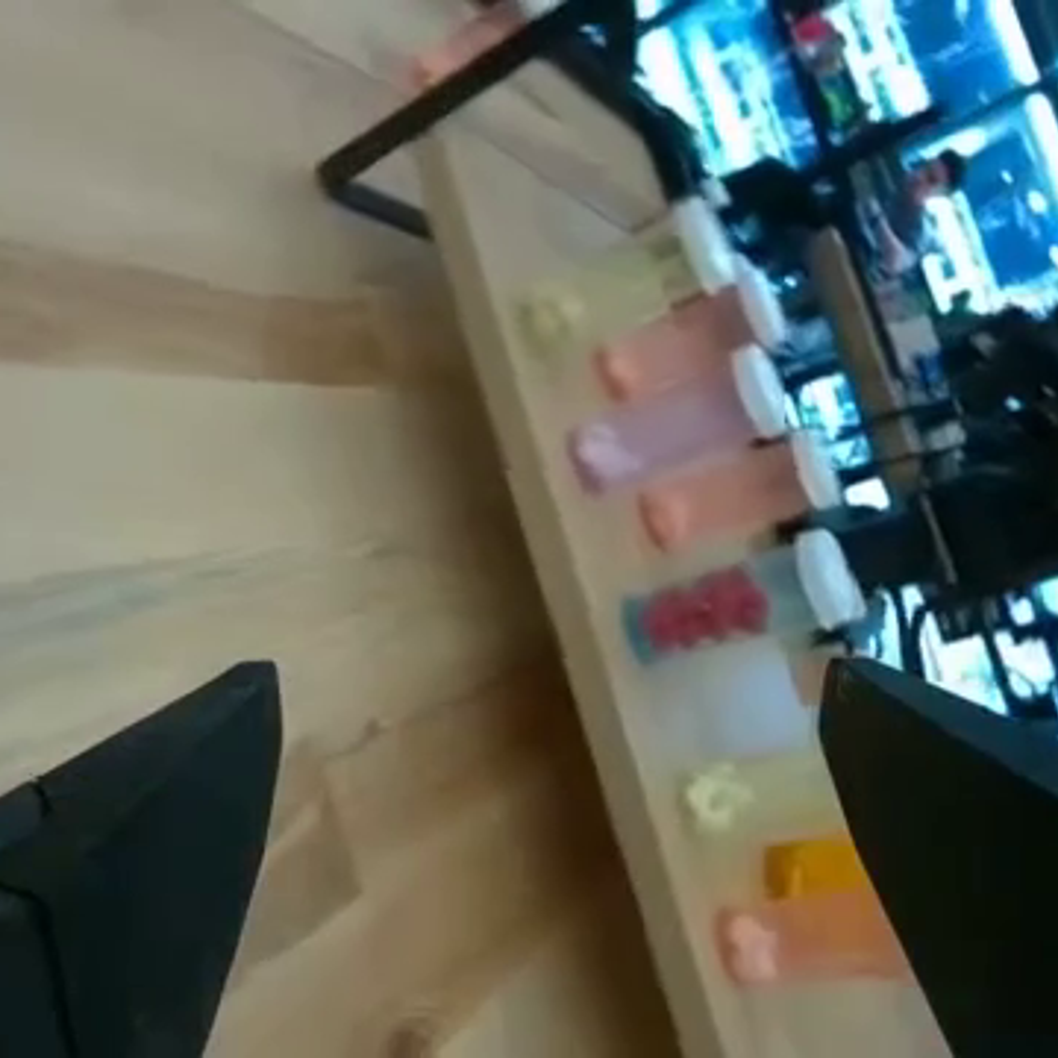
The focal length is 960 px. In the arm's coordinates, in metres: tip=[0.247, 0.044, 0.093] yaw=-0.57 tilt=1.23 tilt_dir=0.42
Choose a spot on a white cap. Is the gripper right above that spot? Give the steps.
White cap: at (824, 571)
Where the gripper would land: (2, 835)
Error right in the picture ≈ 0.150 m
Error up in the picture ≈ 0.088 m
Picture right, in the arm's axes = (cos(yaw), sin(yaw)) = (cos(-0.57), sin(-0.57)) = (0.842, -0.540)
Picture up, in the arm's axes = (-sin(yaw), cos(yaw)) = (0.540, 0.842)
Move = error right · picture right + error up · picture up = 0.150 · (0.842, -0.540) + 0.088 · (0.540, 0.842) = (0.174, -0.007) m
Target = tip + move = (0.247, 0.044) + (0.174, -0.007) = (0.421, 0.037) m
Distance to move = √(0.174² + (-0.007)²) = 0.174 m
Lined up (within 0.02 m)? 0.174 ≥ 0.02, so no
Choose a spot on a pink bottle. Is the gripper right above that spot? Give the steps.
Pink bottle: at (706, 415)
Where the gripper would land: (2, 835)
Error right in the picture ≈ 0.126 m
Error up in the picture ≈ 0.134 m
Picture right, in the arm's axes = (cos(yaw), sin(yaw)) = (cos(-0.57), sin(-0.57)) = (0.842, -0.540)
Picture up, in the arm's axes = (-sin(yaw), cos(yaw)) = (0.540, 0.842)
Move = error right · picture right + error up · picture up = 0.126 · (0.842, -0.540) + 0.134 · (0.540, 0.842) = (0.178, 0.045) m
Target = tip + move = (0.247, 0.044) + (0.178, 0.045) = (0.425, 0.089) m
Distance to move = √(0.178² + 0.045²) = 0.184 m
Lined up (within 0.02 m)? 0.184 ≥ 0.02, so no
